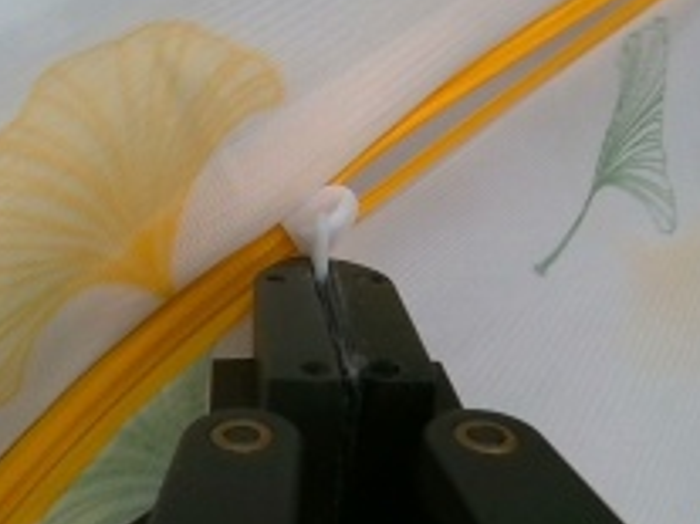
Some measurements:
Prompt: From the camera, how far is pixel (18, 191)?
Response: 9.2 cm.

Prompt: Give me the range from the camera to pixel (201, 113).
Response: 11.1 cm.

Prompt: Of pixel (346, 38) and pixel (28, 136), is the latter farther from the camera? (Y/N)
Response: N.

Prompt: I'd like to know which is nearer the camera: pixel (630, 157) or pixel (218, 150).
Response: Pixel (218, 150).

Prompt: Find the depth of pixel (312, 180).
Response: 12.6 cm.

Prompt: How far is pixel (346, 38) to pixel (28, 136)?
Response: 6.0 cm.

Prompt: From pixel (218, 150), how far is pixel (630, 157)?
Response: 12.6 cm.

